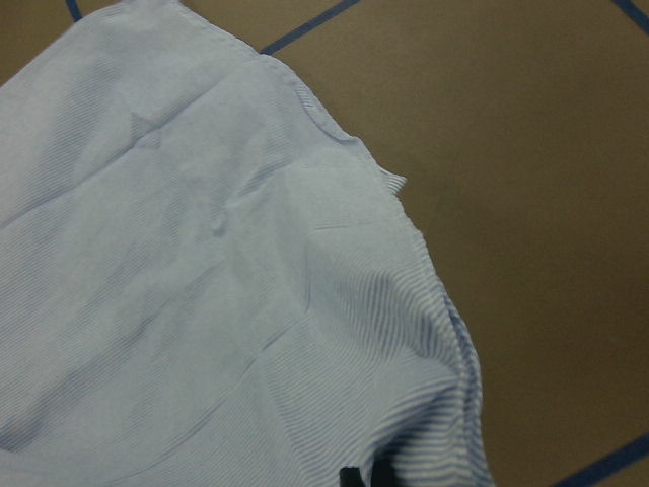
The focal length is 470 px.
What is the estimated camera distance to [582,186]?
0.324 m

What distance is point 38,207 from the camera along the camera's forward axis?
1.211 feet

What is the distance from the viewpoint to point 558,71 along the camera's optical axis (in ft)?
1.154

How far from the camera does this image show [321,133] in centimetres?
35.9

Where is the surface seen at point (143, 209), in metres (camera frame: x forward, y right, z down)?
(0.347, -0.135, -0.024)

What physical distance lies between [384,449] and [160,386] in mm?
188

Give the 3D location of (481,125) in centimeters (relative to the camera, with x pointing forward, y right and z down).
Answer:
(35.1, 11.6, -8.7)

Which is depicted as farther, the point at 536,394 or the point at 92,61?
the point at 92,61

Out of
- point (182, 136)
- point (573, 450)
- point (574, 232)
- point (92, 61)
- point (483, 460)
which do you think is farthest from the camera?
point (92, 61)

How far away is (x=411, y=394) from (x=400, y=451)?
0.065ft

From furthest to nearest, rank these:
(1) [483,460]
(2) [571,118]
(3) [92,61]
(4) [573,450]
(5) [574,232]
(3) [92,61] > (2) [571,118] > (5) [574,232] > (4) [573,450] > (1) [483,460]

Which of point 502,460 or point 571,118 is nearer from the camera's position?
point 502,460

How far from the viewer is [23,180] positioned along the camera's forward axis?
38.4 cm

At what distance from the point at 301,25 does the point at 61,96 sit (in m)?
0.221

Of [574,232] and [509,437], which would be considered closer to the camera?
[509,437]

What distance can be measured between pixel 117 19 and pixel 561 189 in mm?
409

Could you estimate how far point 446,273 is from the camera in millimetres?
323

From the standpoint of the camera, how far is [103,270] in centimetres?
33.5

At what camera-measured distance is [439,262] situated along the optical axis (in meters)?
0.326

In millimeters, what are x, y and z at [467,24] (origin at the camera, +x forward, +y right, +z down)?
(378, 115, -175)

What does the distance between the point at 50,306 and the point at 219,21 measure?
283 millimetres

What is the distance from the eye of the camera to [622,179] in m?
0.320

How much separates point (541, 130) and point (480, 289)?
0.127m
